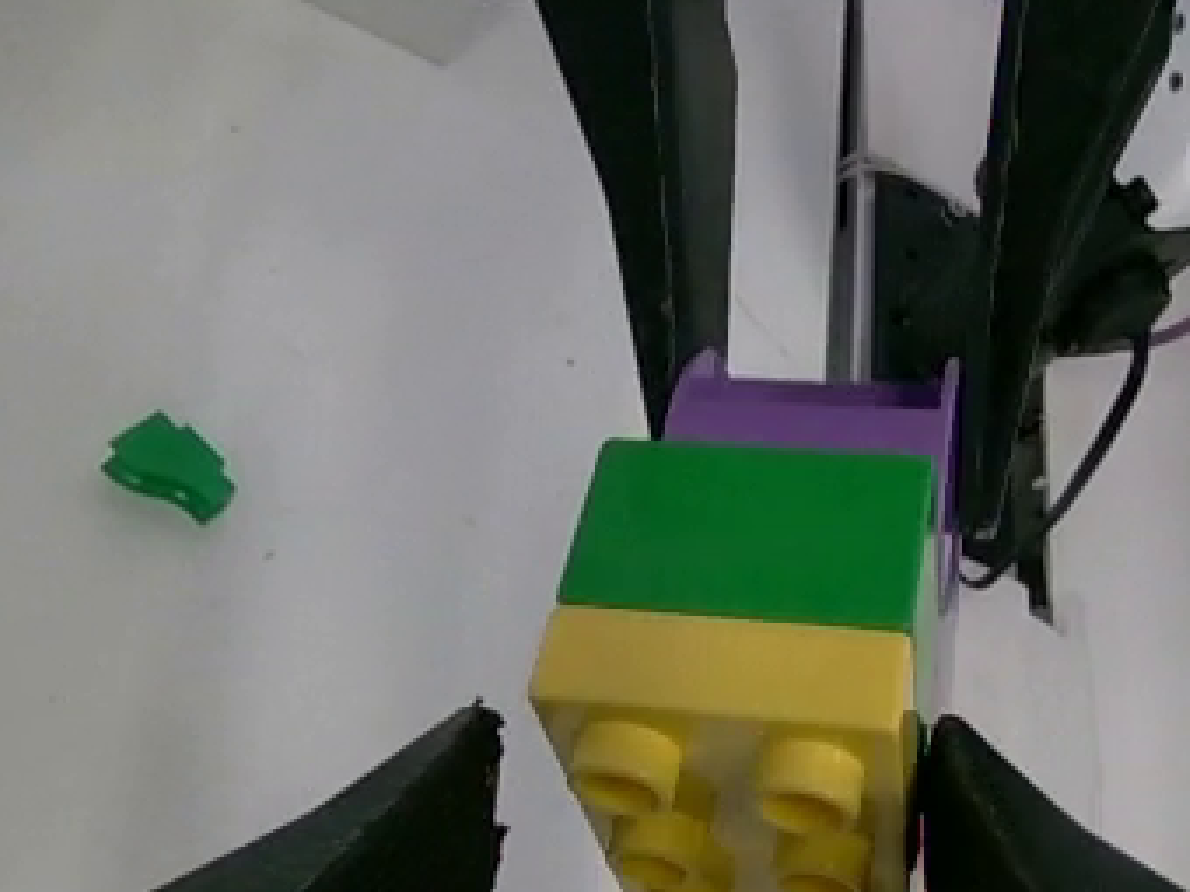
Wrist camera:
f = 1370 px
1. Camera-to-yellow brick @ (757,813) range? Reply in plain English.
The yellow brick @ (757,813) sits 0.121 m from the camera.
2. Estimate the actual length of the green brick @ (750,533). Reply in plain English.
In real life, the green brick @ (750,533) is about 0.031 m long.
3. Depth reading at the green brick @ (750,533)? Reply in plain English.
Looking through the camera, the green brick @ (750,533) is about 0.122 m away.
